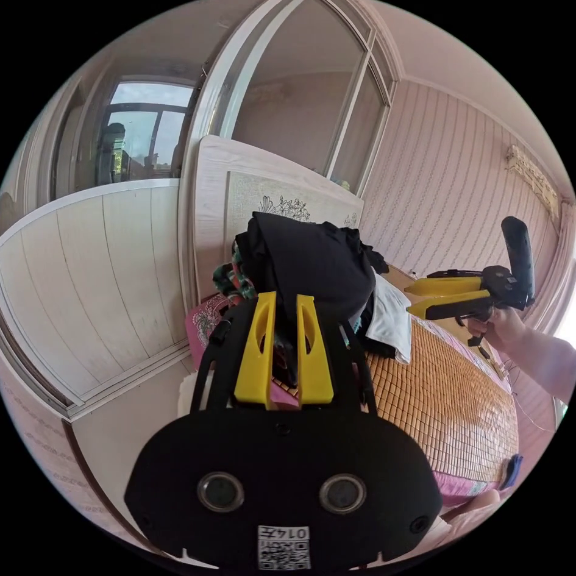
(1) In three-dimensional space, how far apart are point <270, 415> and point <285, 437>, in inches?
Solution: 0.4
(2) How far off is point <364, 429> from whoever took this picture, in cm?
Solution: 4.2
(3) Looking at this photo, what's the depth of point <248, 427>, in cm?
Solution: 4.4
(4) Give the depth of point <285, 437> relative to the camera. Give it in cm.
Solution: 4.1
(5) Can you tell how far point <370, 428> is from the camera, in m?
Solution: 0.042
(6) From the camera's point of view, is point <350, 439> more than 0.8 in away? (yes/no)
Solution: yes
